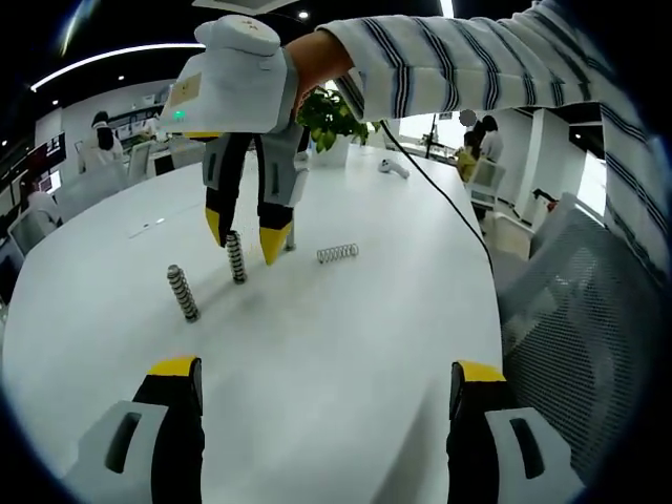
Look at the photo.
**Question:** Tell me the distance from the viewpoint to pixel (398,435). Tell me briefly.
**Answer:** Around 4.4 inches.

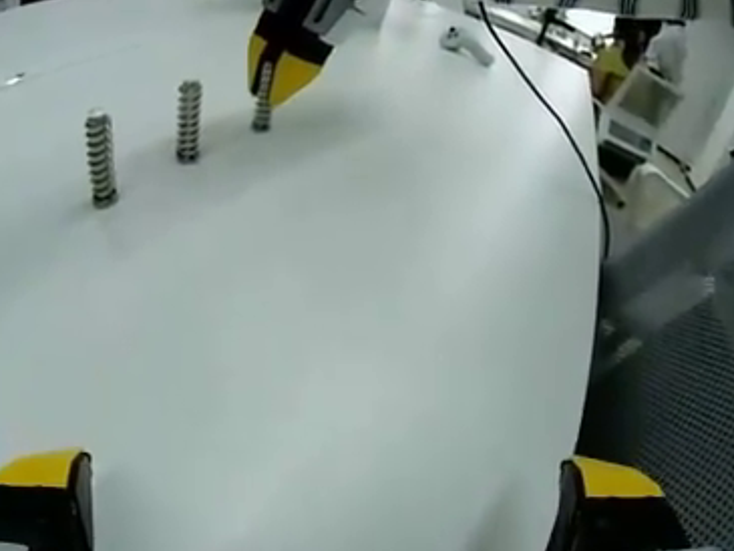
**Question:** Tell me the distance from the viewpoint to pixel (45,407). Tell me briefly.
**Answer:** Around 4.9 inches.

